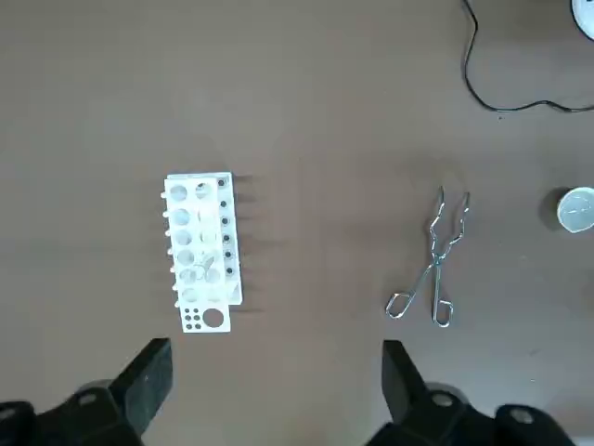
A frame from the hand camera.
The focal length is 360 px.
| the white test tube rack @ 203,251 z distance from camera | 494mm |
| the point at 494,381 camera depth | 632mm |
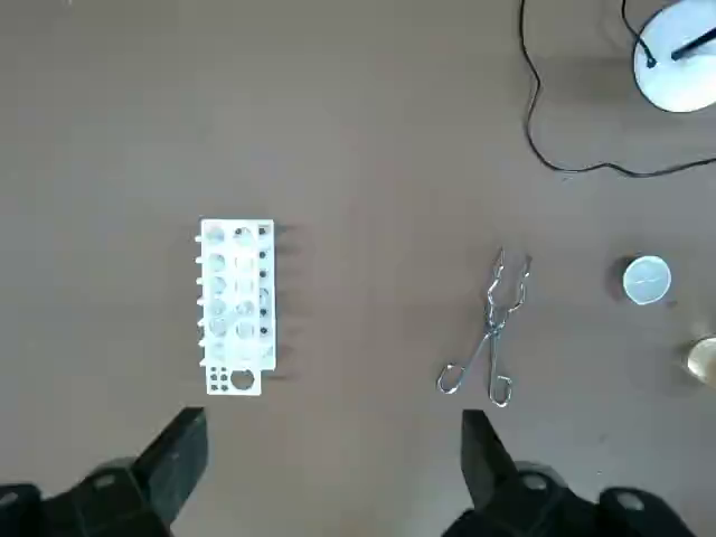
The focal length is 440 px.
| the white test tube rack @ 235,307 z distance from camera | 540mm |
| the point at 266,261 camera depth | 616mm |
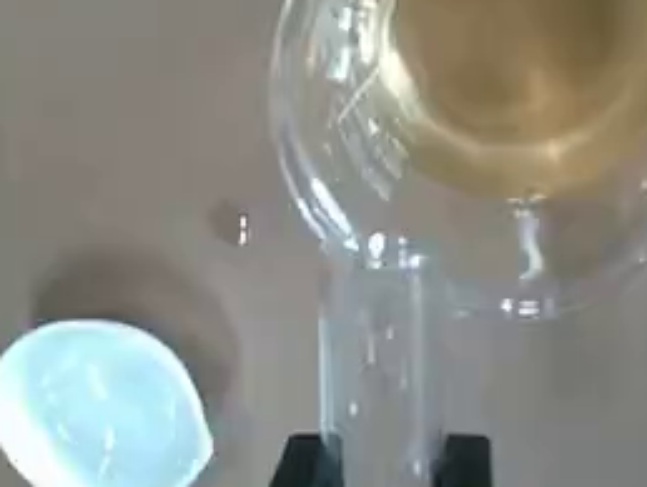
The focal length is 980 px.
| the point at 116,124 z distance from camera | 284mm |
| the point at 279,217 camera depth | 285mm |
